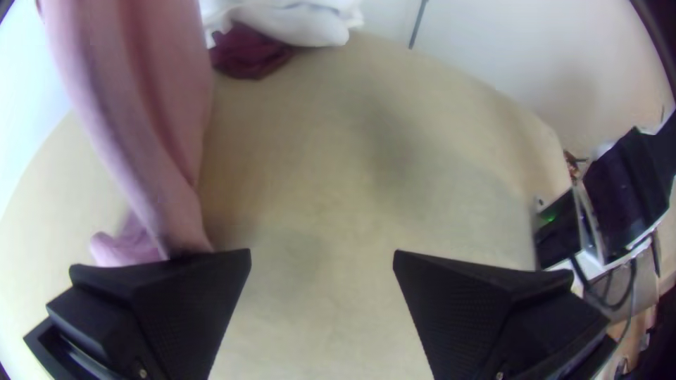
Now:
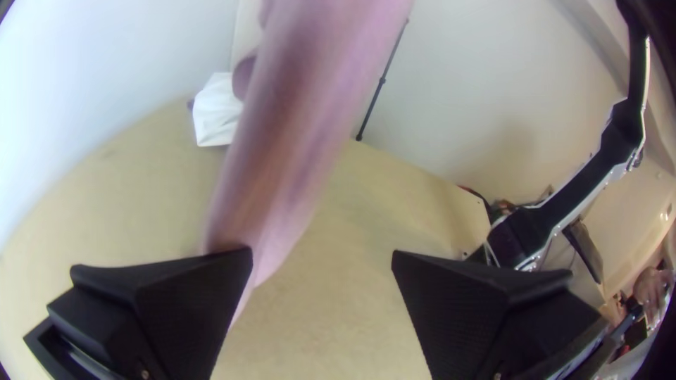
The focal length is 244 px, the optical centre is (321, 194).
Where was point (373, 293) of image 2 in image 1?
[382, 263]
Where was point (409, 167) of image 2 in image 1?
[459, 76]
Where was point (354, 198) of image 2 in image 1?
[371, 103]
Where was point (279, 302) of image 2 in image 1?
hidden
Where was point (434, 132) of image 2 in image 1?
[490, 61]
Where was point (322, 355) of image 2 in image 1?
[261, 368]
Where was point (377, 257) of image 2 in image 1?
[399, 195]
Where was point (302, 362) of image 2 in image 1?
[225, 373]
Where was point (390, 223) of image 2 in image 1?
[428, 142]
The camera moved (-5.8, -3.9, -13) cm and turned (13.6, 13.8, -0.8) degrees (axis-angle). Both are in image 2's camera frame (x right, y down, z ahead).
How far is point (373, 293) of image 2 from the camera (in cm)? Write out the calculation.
Same point in image 1: (382, 263)
Lens distortion: too large to triangulate
Depth by eye ≈ 26.6 cm
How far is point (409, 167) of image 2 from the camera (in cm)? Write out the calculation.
Same point in image 1: (459, 76)
Lens distortion: too large to triangulate
Depth by eye ≈ 49.1 cm
